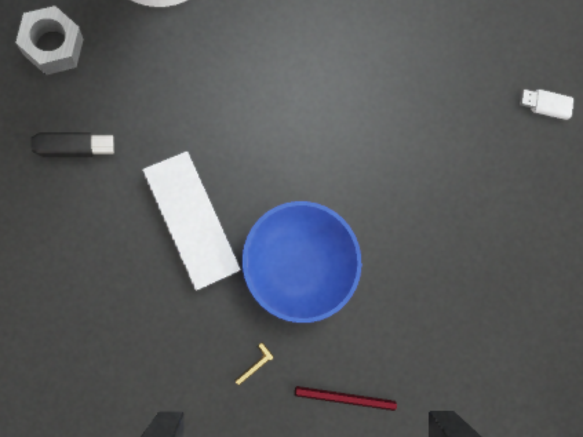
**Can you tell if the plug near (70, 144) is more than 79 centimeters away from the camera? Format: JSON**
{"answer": false}

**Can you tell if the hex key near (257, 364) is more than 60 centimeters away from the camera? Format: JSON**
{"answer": false}

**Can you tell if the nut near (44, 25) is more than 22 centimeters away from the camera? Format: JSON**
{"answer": true}

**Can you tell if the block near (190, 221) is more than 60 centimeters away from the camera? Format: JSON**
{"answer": false}

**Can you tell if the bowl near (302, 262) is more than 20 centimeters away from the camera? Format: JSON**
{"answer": true}

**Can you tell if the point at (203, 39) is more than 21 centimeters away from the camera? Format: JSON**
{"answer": true}

